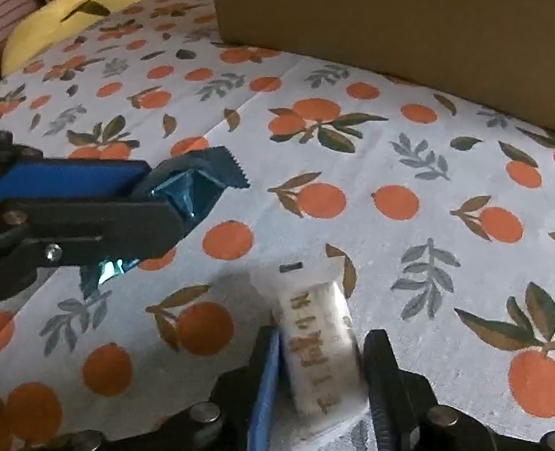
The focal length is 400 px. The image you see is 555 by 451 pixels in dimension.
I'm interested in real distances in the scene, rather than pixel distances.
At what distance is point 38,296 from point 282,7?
0.23 meters

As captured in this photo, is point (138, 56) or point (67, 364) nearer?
point (67, 364)

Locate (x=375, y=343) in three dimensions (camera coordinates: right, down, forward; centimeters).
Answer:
(2.7, 3.3, 10.4)

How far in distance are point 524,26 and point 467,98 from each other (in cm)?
6.4

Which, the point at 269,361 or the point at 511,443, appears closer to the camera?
the point at 511,443

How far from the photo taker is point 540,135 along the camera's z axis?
198mm

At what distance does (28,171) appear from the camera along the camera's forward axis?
0.366ft

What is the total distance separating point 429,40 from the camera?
20.7 cm

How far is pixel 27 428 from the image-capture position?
11.0cm

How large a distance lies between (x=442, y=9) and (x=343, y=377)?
0.656 ft

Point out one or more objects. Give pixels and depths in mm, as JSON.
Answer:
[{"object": "blue packet", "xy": [194, 190], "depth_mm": 114}, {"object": "yellow cushion", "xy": [75, 3], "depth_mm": 564}, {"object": "white snack packet", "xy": [322, 357], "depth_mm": 108}]

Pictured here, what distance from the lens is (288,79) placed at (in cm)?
24.5

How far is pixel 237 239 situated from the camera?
0.16 m

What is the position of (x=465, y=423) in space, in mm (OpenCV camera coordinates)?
(39, 42, 69)

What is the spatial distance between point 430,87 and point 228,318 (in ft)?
0.63

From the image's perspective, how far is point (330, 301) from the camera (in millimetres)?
119

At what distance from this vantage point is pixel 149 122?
0.23m
